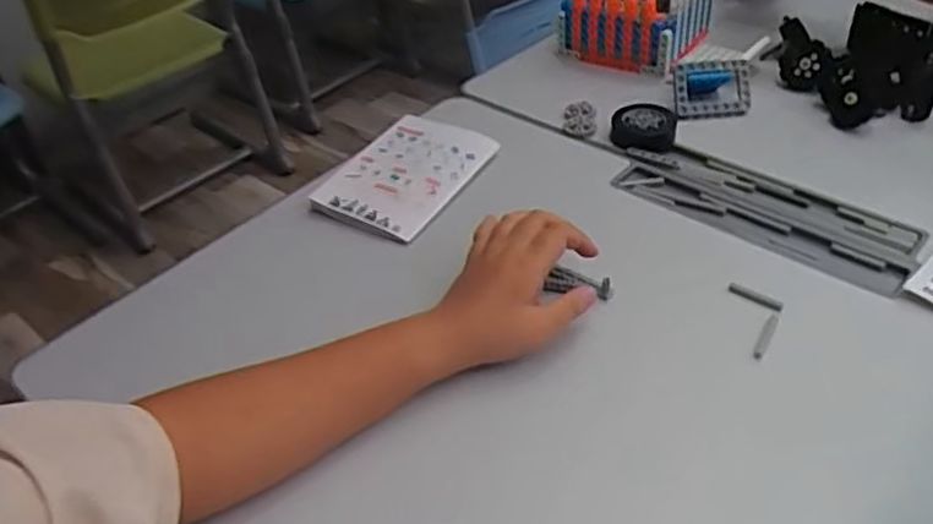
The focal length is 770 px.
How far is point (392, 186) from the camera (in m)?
0.69
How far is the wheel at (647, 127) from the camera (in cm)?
72.6
